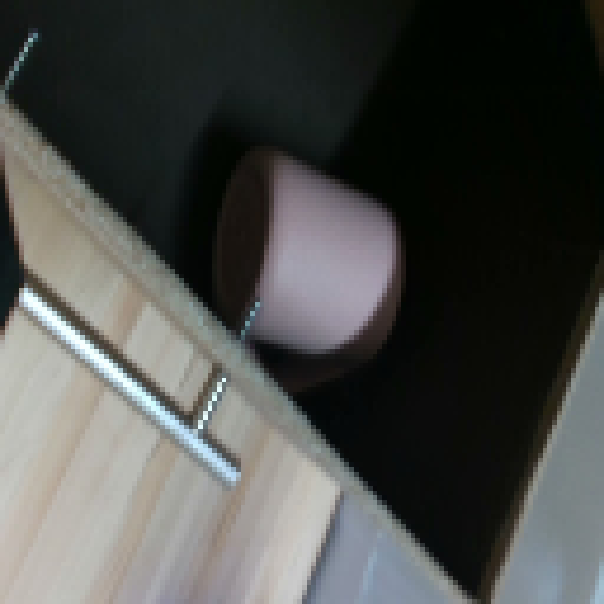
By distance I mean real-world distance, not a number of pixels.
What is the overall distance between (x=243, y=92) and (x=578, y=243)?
21.7cm

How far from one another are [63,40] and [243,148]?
4.58 inches

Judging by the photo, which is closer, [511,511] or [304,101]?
[511,511]

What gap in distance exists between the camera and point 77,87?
34.2cm

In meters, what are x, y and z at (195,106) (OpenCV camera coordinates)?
(-0.068, -0.093, 0.374)

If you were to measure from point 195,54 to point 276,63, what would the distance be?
5.6 centimetres

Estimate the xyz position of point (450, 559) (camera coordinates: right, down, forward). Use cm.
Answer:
(7.7, 10.1, 30.5)

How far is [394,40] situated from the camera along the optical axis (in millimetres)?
431

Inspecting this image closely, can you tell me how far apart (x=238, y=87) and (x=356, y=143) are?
9.3cm

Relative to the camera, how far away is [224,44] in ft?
1.25

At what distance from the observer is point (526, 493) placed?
29.5 centimetres

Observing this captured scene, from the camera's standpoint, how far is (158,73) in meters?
0.36

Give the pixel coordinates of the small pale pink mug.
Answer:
(313, 266)

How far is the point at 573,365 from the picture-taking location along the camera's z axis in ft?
1.00

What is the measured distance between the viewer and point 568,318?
1.032ft

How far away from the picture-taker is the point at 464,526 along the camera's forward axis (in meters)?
0.31
